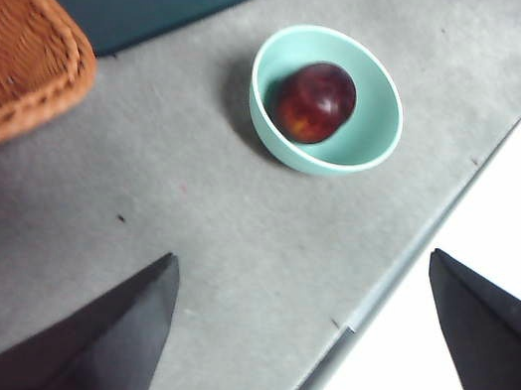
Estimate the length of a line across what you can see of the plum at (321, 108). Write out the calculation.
Physical span: about 5.4 cm
Edge pixels: (287, 77), (340, 126)
Span in pixels = sqrt((340 - 287)^2 + (126 - 77)^2) = 72 px
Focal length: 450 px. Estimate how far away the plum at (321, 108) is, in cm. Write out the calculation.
Depth = focal length * physical span / span in pixels = 450 * 5.4 / 72 = 33.8 cm
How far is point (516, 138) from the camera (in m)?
0.479
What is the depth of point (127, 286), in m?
0.101
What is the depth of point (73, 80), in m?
0.247
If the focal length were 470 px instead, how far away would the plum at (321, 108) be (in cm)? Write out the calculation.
Depth = focal length * physical span / span in pixels = 470 * 5.4 / 72 = 35.2 cm
